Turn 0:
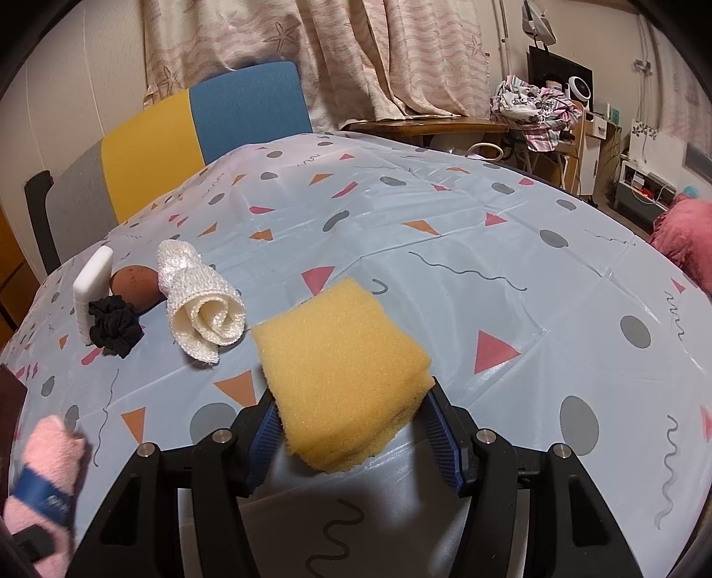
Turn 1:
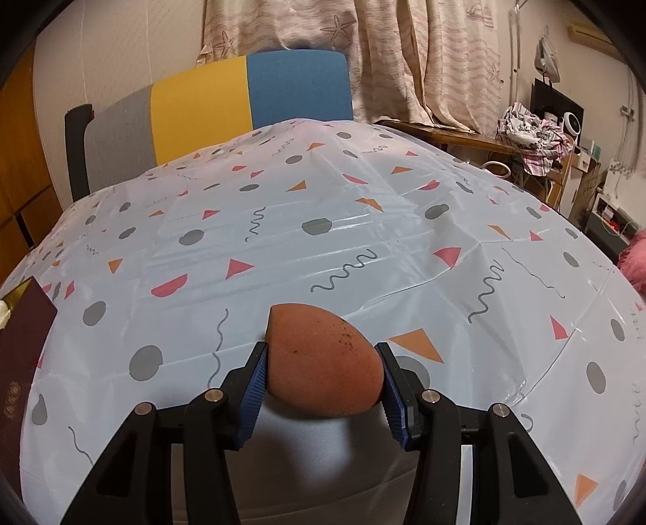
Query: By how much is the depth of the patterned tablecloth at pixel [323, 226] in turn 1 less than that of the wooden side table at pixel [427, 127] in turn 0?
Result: 42.2 centimeters.
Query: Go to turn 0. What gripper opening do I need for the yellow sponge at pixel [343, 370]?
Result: 5.7 centimeters.
